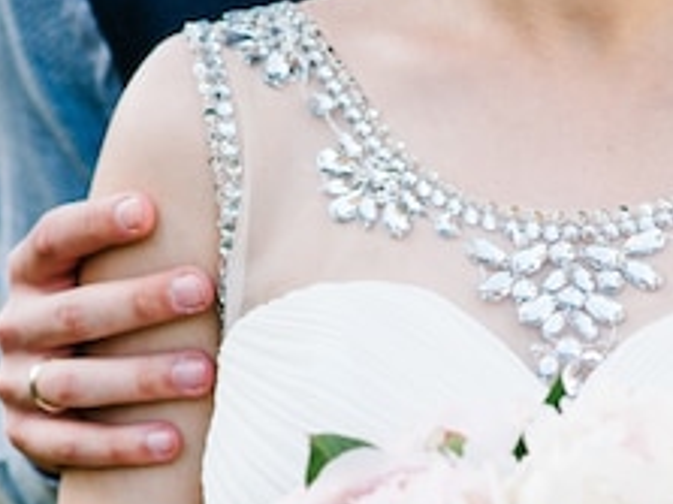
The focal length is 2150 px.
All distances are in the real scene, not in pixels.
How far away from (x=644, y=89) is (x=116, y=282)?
1.95ft

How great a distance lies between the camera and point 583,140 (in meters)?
2.25

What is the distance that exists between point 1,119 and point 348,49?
84 centimetres

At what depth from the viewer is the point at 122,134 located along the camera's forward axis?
2228 mm

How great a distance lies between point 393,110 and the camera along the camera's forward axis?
7.39ft

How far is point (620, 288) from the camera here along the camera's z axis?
213cm

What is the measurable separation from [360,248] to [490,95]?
0.24 metres

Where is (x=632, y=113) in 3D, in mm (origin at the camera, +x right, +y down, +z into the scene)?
(312, -146, 2271)

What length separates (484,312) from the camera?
83.5 inches

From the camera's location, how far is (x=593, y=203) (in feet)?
7.20

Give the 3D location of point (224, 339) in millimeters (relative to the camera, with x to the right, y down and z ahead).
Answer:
(-112, 88, 2169)

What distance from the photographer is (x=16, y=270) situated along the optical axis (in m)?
2.37

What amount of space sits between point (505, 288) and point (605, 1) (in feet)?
1.24

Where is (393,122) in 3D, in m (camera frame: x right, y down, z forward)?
(0.06, -0.13, 2.24)

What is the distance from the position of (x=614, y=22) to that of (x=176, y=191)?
1.67 ft

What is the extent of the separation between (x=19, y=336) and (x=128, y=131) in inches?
11.1

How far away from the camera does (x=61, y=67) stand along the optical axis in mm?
2849

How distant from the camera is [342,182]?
2.19 metres
